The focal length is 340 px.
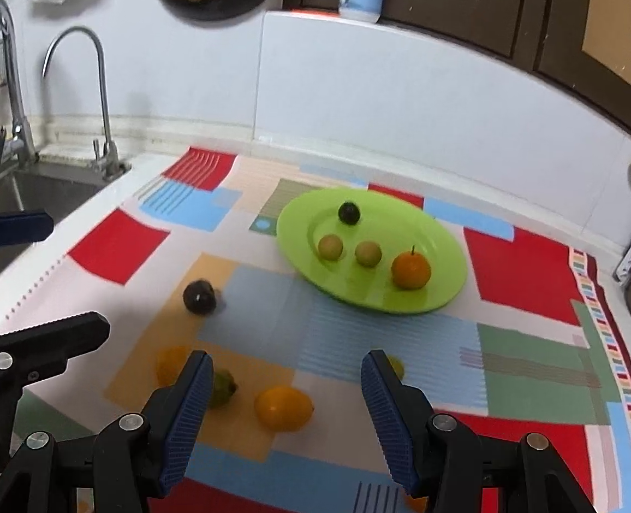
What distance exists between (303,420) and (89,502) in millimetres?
154

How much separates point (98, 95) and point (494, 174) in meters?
0.70

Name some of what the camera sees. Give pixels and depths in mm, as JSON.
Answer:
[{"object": "green plate", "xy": [446, 295], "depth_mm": 311}, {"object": "yellow fruit", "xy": [284, 407], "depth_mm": 194}, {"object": "dark plum", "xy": [199, 296], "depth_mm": 259}, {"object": "orange", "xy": [412, 269], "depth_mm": 312}, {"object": "green fruit", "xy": [224, 387], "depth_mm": 202}, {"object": "sink", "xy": [32, 193], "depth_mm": 489}]

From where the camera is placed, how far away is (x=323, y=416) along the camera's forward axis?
21.9 cm

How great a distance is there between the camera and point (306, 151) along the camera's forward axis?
1.581 feet

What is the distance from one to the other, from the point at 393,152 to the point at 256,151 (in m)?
0.21

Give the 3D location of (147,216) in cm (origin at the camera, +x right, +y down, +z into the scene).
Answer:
(-19.9, -5.0, 36.3)

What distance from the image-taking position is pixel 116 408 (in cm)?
18.8

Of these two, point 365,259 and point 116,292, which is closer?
point 116,292

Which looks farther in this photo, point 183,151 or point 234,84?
point 183,151

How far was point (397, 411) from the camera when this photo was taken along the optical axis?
3.30 inches

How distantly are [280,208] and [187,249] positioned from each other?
0.14m

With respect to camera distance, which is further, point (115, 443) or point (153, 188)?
point (153, 188)

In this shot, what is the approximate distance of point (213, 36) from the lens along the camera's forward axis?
15.85 inches

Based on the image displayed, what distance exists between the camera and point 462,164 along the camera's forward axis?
45.5 cm

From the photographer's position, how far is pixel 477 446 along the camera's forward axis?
0.216 feet

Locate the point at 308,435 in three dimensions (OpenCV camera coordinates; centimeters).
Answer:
(-0.3, 12.0, 20.5)

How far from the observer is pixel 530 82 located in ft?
1.15
